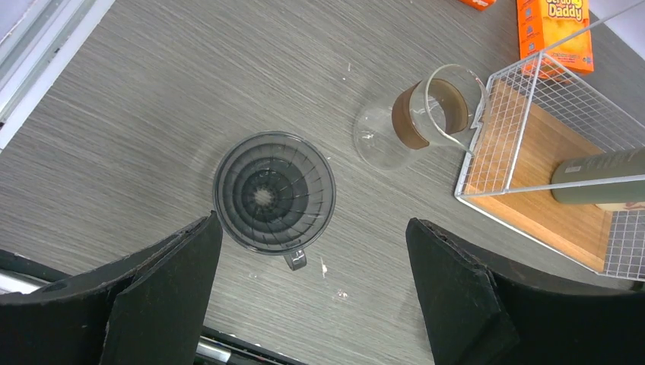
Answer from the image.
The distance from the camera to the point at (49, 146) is 297 mm.
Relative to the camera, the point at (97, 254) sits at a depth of 302 mm.
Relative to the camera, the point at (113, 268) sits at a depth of 86 mm.
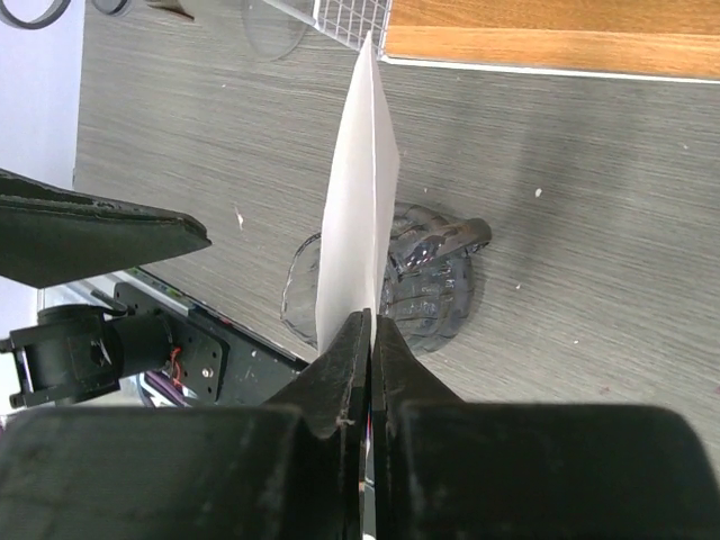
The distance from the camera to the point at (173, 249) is 173 mm.
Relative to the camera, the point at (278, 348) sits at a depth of 458 mm.
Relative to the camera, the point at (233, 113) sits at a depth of 462 mm.
